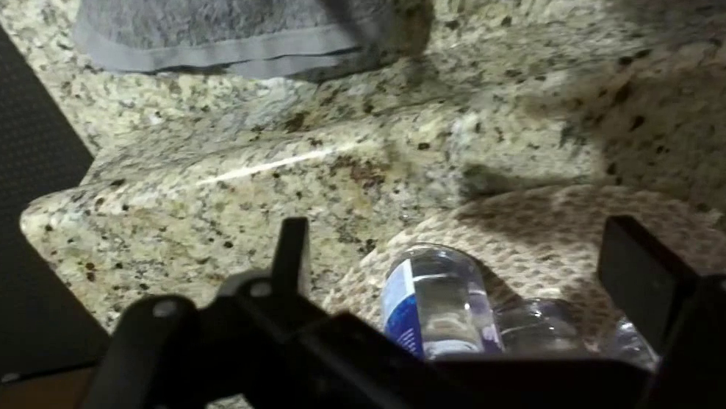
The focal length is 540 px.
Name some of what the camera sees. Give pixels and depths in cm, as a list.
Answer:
- grey terry towel [237, 2]: 29.9 cm
- raised ledge [355, 179]: 35.0 cm

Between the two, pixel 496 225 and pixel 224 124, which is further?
pixel 224 124

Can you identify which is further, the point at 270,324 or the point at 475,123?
the point at 475,123

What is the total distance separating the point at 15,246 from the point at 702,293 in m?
1.908

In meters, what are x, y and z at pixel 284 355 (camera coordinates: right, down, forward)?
(-0.014, 0.027, 0.098)

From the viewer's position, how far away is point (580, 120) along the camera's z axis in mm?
329

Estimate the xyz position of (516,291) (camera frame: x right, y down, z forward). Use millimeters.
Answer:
(113, 64, 399)

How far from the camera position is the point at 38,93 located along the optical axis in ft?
4.403

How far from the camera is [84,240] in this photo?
0.369 meters

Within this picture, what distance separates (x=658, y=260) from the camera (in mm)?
133

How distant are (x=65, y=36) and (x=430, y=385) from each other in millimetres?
422

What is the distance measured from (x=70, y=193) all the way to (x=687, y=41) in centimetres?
40.7

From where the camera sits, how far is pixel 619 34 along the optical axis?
35.7cm

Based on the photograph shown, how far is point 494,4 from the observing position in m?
0.396

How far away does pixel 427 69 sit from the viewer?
1.306 feet

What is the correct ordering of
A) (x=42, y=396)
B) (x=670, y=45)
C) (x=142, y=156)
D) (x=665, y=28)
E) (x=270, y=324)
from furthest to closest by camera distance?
(x=42, y=396) > (x=142, y=156) > (x=665, y=28) > (x=670, y=45) > (x=270, y=324)

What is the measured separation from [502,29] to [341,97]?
0.440 feet

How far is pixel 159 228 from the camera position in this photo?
0.367 meters
